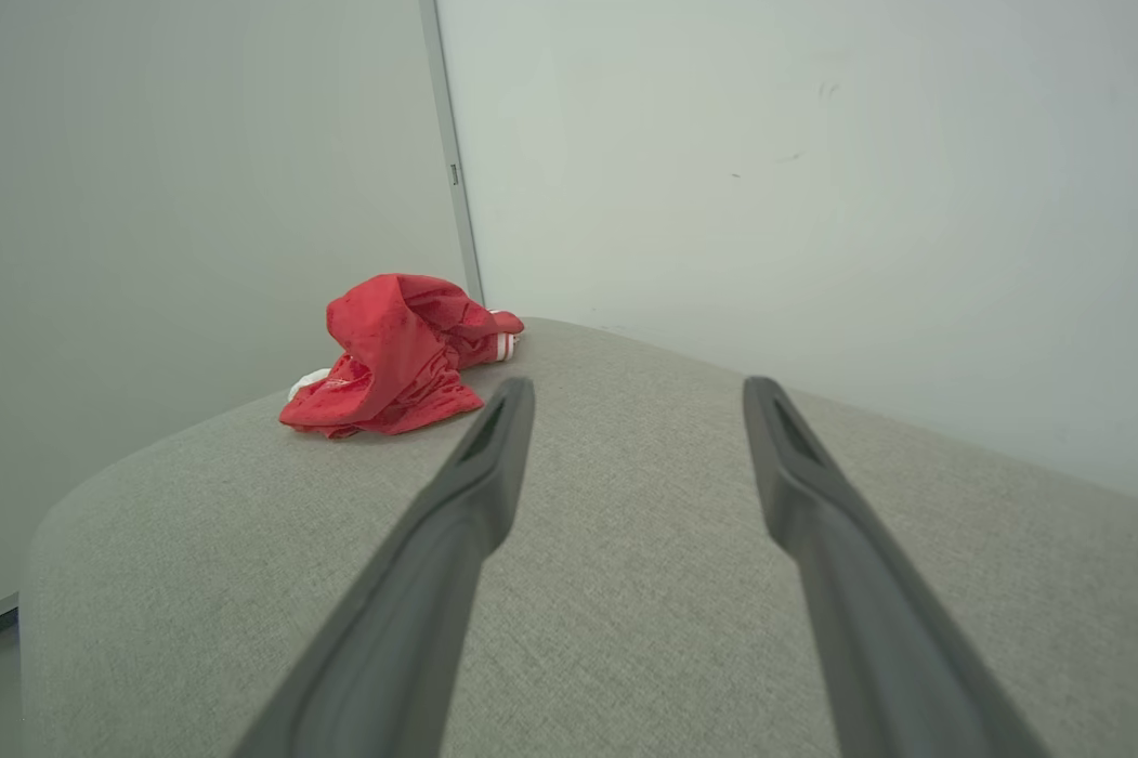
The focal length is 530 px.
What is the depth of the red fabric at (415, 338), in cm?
40.8
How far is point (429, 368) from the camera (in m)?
0.41
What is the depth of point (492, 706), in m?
0.22
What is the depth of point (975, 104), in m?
0.46
